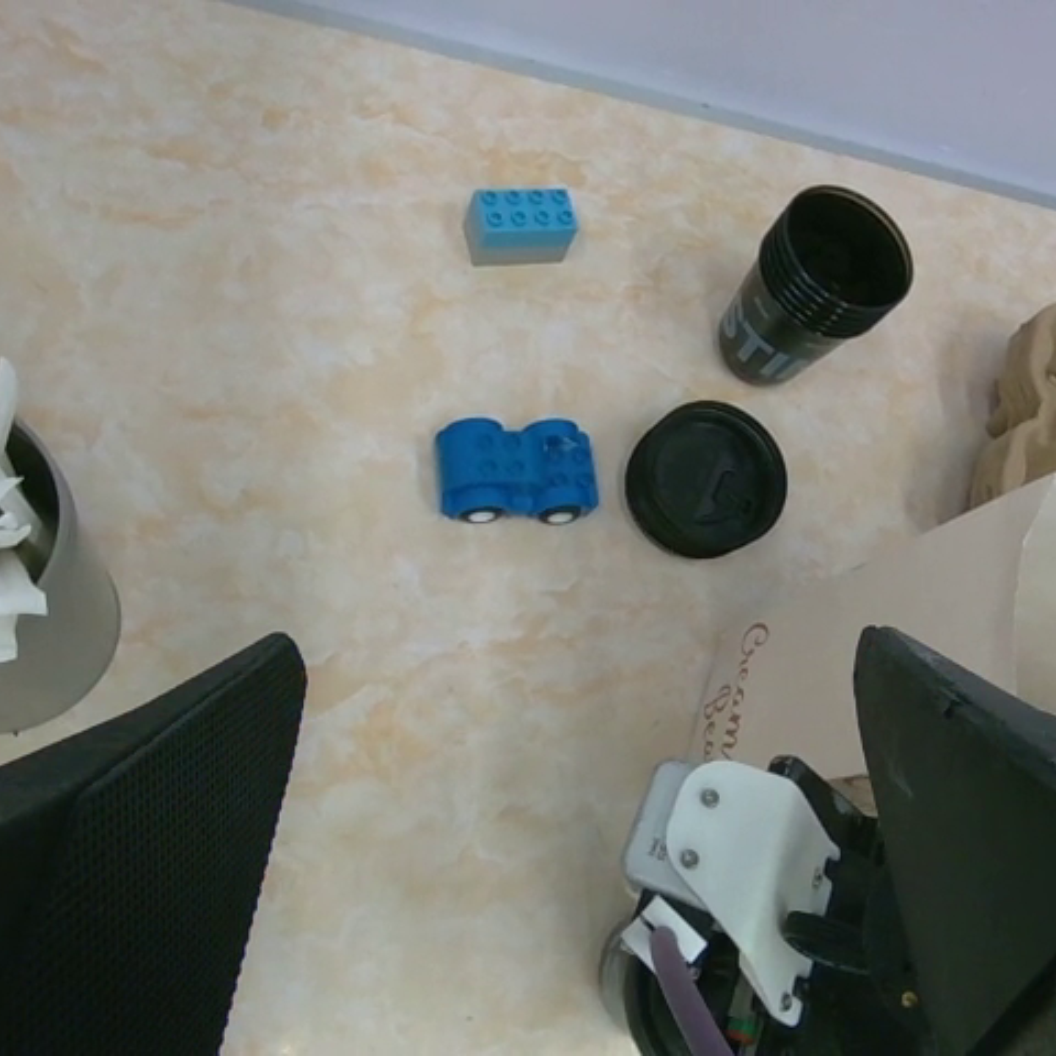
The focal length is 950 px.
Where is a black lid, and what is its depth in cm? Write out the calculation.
Position in the image: (709, 482)
Opposite edges: (650, 538), (761, 427)
Span in pixels = √((761 - 650)² + (538 - 427)²) = 157 px
True span ≈ 9.6 cm
Depth = focal length · true span / span in pixels = 950 · 9.6 / 157 = 58.1 cm
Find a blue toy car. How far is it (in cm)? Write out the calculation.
Position in the image: (520, 474)
Opposite edges: (438, 470), (592, 470)
Span in pixels = 592 - 438 = 154 px
True span ≈ 9.3 cm
Depth = focal length · true span / span in pixels = 950 · 9.3 / 154 = 57.4 cm
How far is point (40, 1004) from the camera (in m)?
0.076
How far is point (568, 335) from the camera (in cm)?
63.5
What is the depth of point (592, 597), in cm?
57.4
